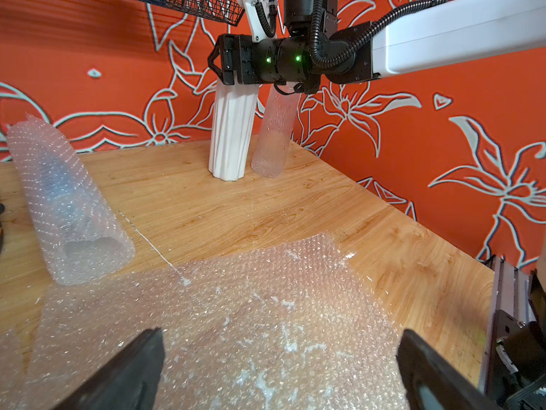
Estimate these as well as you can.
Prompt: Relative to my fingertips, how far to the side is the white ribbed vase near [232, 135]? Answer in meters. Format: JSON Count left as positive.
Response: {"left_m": 0.099}

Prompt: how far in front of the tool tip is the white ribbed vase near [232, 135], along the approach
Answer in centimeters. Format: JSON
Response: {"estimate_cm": 42.7}

